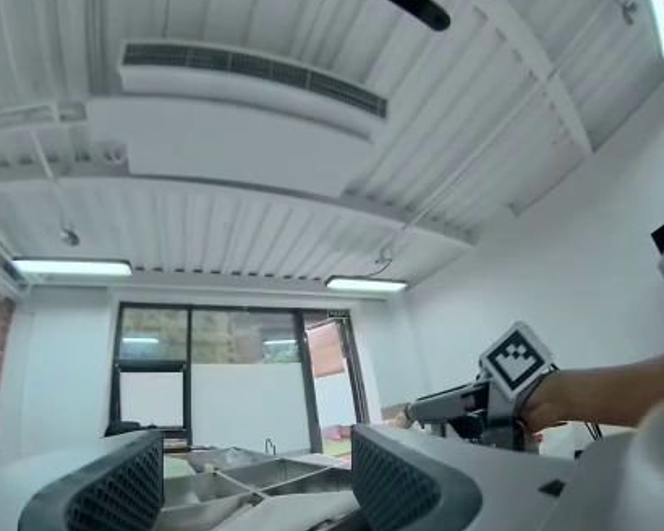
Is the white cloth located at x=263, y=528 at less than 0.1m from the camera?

No

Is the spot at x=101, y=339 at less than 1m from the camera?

No

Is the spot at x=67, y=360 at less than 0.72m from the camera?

No

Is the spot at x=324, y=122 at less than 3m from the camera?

Yes

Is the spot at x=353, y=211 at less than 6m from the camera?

Yes

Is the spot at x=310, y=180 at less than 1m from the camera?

No

